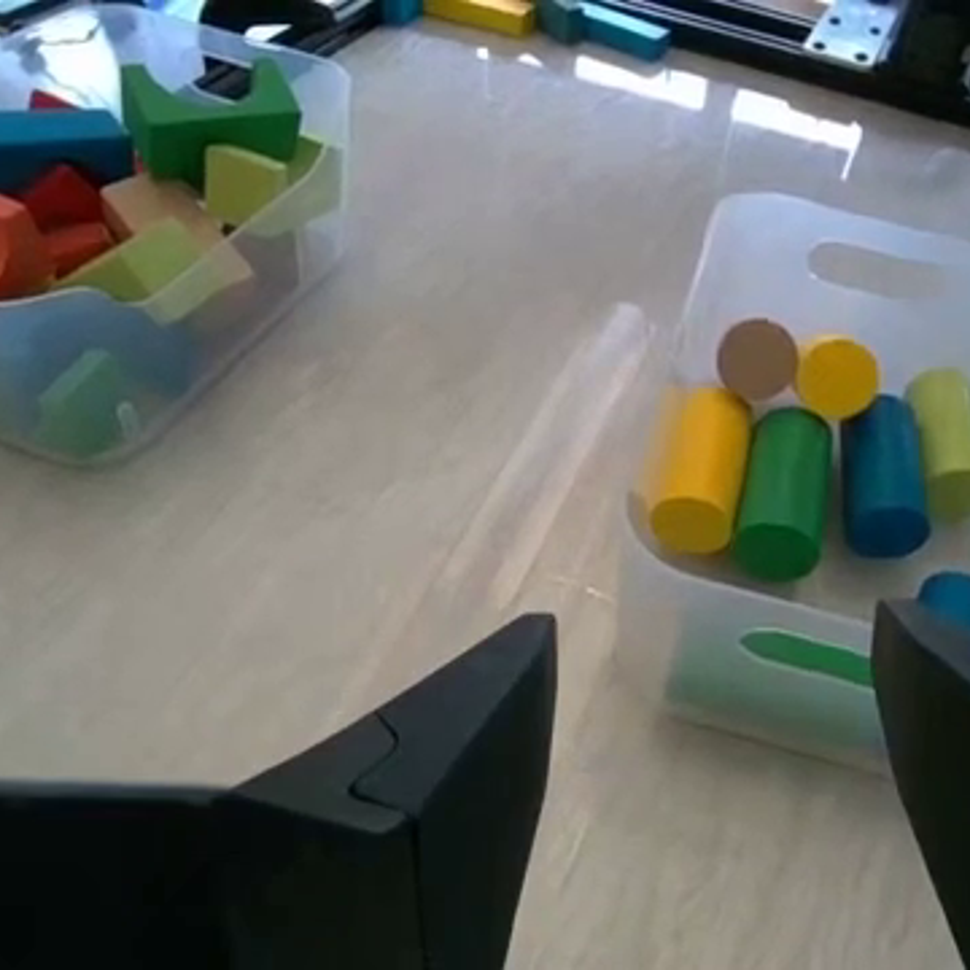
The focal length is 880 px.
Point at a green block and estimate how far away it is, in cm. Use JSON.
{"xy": [179, 125], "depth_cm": 33.2}
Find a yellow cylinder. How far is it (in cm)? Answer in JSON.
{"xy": [939, 392], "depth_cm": 34.9}
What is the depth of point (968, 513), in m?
0.335
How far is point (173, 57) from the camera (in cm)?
38.8
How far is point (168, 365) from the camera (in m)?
0.327
